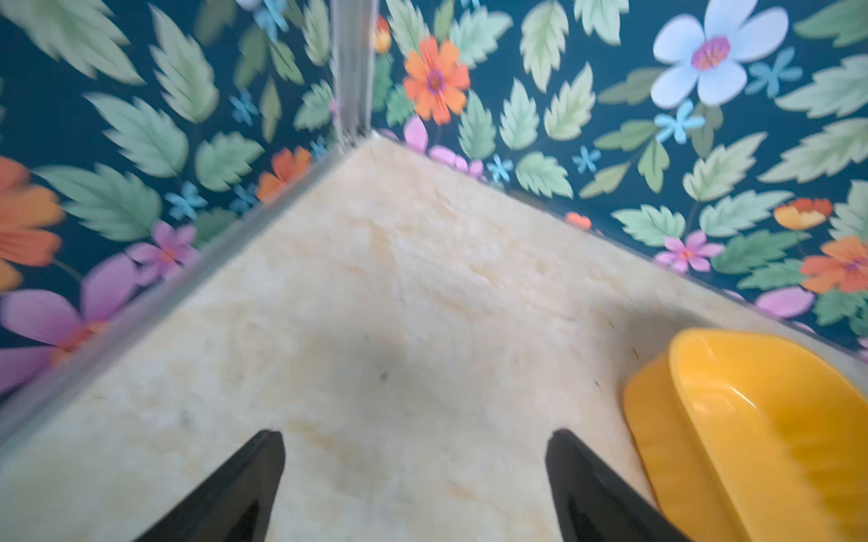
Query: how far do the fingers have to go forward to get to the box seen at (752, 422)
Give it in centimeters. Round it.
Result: 12
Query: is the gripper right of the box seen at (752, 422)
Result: No.
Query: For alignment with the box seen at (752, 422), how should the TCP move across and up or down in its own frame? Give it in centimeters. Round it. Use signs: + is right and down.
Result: [30, 15]
